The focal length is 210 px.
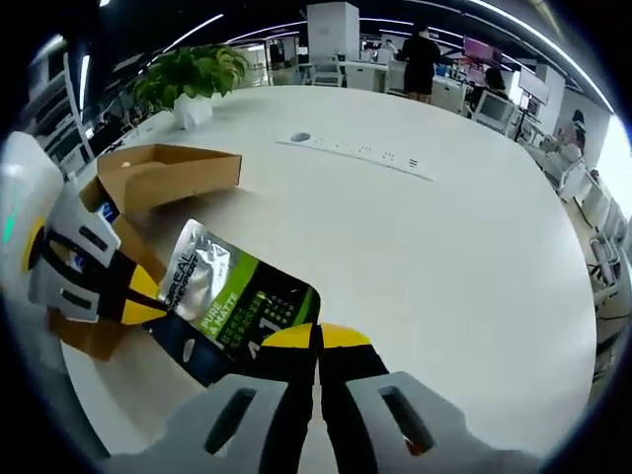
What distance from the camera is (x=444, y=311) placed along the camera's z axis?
0.15 m

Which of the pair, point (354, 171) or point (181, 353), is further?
point (354, 171)

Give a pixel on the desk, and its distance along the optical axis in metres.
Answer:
[425,237], 0.202 metres

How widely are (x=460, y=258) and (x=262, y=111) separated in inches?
24.45

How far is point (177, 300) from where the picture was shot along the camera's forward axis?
0.14 meters

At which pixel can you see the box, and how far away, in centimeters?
(163, 173), 13.8 centimeters

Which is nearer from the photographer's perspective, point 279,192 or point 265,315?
point 265,315

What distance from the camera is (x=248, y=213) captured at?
238 millimetres

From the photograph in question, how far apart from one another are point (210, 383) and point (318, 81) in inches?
134.62

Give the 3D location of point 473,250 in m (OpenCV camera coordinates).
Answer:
(0.178, 0.019, 0.186)

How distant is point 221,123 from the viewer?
49.7cm

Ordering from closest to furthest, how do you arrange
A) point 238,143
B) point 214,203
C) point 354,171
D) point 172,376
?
point 172,376
point 214,203
point 354,171
point 238,143

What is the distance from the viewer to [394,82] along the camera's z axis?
2.14 metres

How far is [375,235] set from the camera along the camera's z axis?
8.18 inches

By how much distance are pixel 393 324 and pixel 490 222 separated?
0.682 ft

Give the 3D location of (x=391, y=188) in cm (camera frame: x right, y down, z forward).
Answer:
(10.0, -6.0, 25.8)

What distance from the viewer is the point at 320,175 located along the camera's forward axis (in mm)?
282

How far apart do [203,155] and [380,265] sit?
28.0cm

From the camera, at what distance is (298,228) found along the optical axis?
21.9 cm
